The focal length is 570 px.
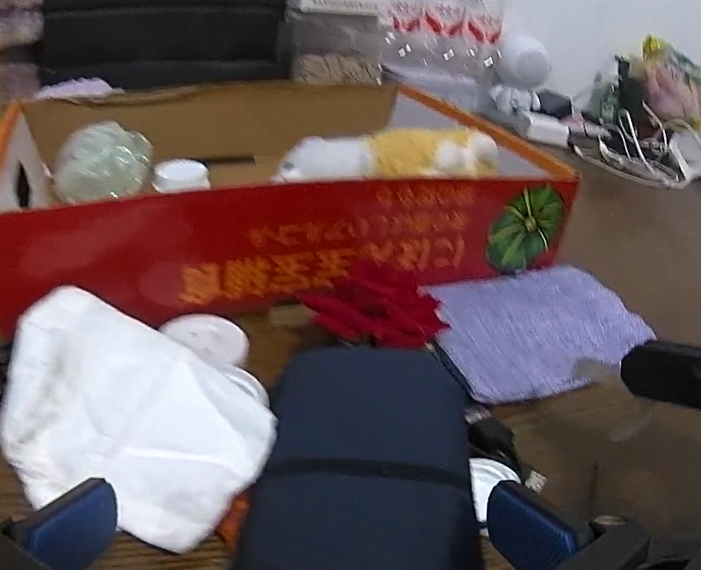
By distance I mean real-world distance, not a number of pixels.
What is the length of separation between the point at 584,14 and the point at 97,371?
86.6 cm

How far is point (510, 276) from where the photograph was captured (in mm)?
338

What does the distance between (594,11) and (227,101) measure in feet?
2.150

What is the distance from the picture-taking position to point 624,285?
1.212 ft

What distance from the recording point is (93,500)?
115 millimetres

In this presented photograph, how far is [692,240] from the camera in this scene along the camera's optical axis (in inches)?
19.15

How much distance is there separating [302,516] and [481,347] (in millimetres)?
141

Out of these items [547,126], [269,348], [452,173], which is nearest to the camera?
[269,348]

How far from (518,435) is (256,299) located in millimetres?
134

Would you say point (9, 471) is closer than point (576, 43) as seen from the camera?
Yes

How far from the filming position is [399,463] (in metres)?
0.160

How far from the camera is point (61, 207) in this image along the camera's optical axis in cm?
20.1

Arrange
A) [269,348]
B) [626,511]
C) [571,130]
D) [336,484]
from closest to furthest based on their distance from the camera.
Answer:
[336,484], [626,511], [269,348], [571,130]

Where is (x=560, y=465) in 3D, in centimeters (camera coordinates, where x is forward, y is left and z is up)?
(21.4, -8.7, -7.1)

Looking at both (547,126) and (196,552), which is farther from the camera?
(547,126)

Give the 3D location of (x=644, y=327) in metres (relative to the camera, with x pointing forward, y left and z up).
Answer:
(0.298, -0.170, -0.020)

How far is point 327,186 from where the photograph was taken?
249 millimetres

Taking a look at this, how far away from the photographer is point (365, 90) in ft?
1.557

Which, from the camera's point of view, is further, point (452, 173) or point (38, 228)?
point (452, 173)

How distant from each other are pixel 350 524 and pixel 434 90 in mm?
581

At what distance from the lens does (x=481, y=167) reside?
0.325 m

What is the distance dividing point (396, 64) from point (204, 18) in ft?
0.819

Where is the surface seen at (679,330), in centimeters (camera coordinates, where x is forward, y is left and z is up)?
(33.0, -21.7, -2.4)
